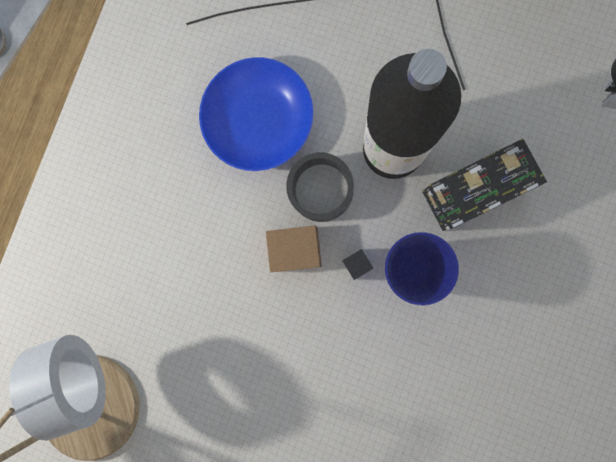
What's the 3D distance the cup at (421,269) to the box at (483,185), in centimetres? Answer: 14.5
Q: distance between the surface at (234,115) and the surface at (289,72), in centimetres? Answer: 10.2
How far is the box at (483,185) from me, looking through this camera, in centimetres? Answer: 63.4
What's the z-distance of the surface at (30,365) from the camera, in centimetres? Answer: 55.6
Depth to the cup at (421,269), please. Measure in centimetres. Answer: 70.4
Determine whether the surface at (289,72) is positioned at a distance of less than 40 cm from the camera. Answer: nope
